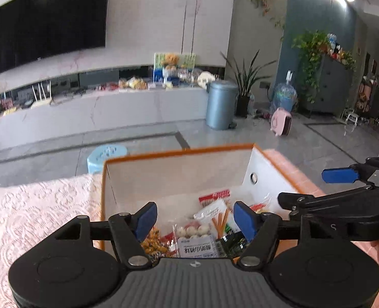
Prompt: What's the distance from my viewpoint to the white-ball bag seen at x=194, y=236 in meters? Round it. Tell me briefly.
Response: I'd estimate 0.3 meters.

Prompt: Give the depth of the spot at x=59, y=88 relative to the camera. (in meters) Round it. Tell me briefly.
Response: About 1.3 meters from the camera.

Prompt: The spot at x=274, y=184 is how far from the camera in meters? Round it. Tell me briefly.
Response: 0.3 meters from the camera.

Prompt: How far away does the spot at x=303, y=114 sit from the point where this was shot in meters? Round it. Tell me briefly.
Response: I'd say 2.3 meters.

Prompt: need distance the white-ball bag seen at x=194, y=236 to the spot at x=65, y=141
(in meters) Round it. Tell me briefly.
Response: About 1.5 meters.

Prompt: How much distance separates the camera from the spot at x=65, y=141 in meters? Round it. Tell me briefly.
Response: Maybe 1.3 meters.

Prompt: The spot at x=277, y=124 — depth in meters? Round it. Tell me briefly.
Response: Around 1.6 meters.

